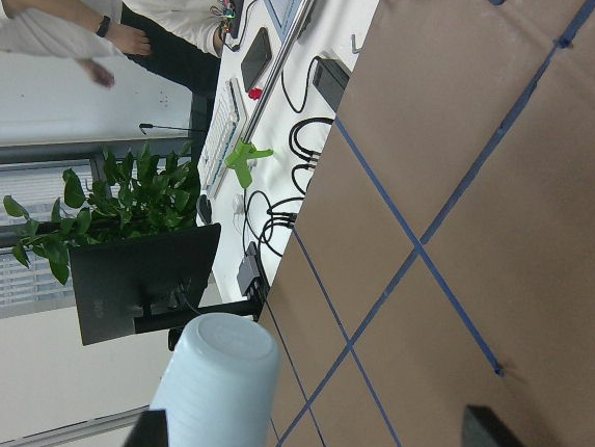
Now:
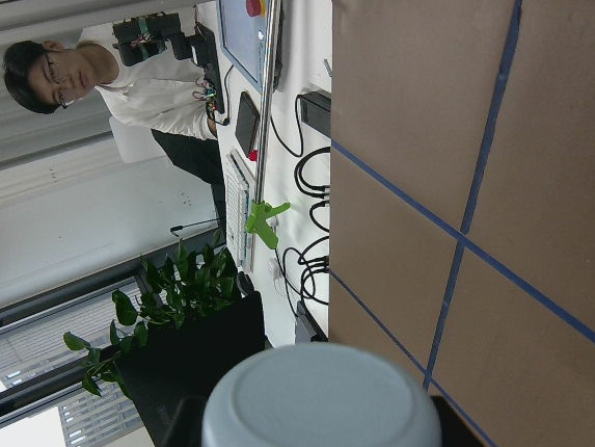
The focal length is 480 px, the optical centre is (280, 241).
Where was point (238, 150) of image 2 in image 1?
[239, 80]
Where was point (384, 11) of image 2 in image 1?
[424, 28]
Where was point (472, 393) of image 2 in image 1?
[381, 370]
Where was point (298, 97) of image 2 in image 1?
[316, 58]
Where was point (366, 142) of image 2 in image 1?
[366, 133]
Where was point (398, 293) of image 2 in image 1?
[348, 270]
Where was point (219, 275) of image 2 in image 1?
[176, 187]
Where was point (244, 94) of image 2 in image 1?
[263, 30]
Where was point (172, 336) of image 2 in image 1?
[129, 241]
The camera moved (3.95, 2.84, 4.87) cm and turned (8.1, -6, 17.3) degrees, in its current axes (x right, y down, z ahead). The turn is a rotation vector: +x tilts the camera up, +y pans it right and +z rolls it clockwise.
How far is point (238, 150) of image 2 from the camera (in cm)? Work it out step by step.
Same point in image 1: (239, 80)
Lens distortion: small
With the camera's turn undone = (239, 80) rotated by (-8.1, 6, -17.3) degrees = (255, 164)
Shift in x = 255 − 238 = 17 px
Pixels from centre = 255 − 280 = -25 px
Depth = (focal length × move right − pixels from centre × move ahead) / shift = (480 × 3.95 − (-25) × 4.87) / 17 = (1896 − (-121.75)) / 17 = 2017.75 / 17 = 118.7 cm
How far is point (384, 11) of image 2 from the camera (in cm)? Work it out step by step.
Same point in image 1: (424, 28)
Lens distortion: small
With the camera's turn undone = (424, 28) rotated by (-8.1, 6, -17.3) degrees = (411, 60)
Shift in y = 60 − 11 = 49 px
Pixels from centre = 60 − 241 = -181 px
Depth = (focal length × move down − pixels from centre × move ahead) / shift = (480 × 2.84 − (-181) × 4.87) / 49 = (1363.2 − (-881.47)) / 49 = 2244.67 / 49 = 45.8 cm
